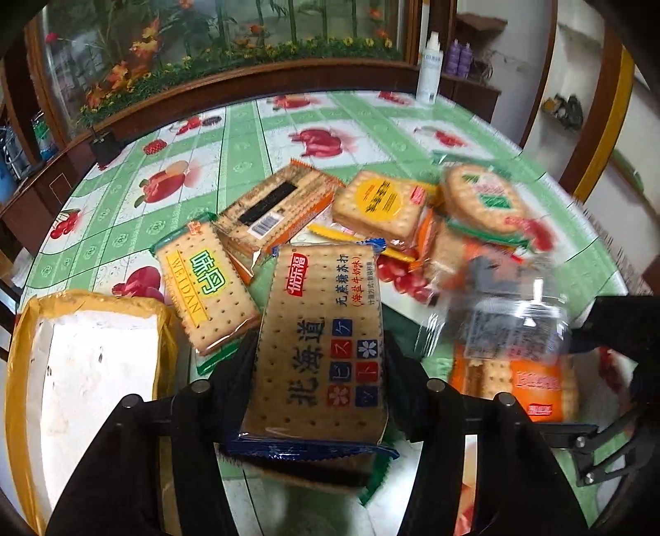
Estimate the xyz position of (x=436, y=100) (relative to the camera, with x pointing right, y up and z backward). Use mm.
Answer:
(312, 443, -501)

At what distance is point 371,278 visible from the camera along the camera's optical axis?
0.136 m

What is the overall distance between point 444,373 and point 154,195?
0.332 metres

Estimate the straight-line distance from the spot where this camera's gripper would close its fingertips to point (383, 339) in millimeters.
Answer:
36

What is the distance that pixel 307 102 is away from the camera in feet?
1.318

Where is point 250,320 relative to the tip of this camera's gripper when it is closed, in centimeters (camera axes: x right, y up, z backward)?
(-4.0, 0.4, -1.7)

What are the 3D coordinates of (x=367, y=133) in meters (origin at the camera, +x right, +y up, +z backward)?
(0.074, 0.202, -0.333)

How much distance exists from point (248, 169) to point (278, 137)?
89 millimetres

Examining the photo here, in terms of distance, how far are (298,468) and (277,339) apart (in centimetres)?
7.6

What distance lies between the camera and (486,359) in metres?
0.127

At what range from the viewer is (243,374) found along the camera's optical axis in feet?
0.297

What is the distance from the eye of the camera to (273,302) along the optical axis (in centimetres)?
12.9

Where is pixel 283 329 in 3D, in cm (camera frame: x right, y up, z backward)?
(-1.6, -2.8, -11.8)

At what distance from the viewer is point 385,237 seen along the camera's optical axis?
195 mm

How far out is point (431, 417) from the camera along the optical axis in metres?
0.069

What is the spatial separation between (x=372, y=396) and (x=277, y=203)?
0.164 m

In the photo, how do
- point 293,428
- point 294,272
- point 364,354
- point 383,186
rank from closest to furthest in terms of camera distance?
point 293,428
point 364,354
point 294,272
point 383,186

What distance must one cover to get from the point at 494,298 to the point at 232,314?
0.514ft

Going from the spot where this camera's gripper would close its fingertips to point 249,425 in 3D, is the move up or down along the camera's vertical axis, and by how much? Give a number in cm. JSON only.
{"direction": "down", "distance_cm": 2.7}

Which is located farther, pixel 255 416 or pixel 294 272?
pixel 294 272

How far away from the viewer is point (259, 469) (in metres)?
0.111

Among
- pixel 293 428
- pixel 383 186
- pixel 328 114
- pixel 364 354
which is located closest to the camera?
pixel 293 428

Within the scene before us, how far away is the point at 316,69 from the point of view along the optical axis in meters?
0.867

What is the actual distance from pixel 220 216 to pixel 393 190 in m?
0.154

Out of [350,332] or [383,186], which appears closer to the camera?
[350,332]

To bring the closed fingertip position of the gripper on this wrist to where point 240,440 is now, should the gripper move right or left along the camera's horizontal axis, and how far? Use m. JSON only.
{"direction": "left", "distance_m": 0.028}
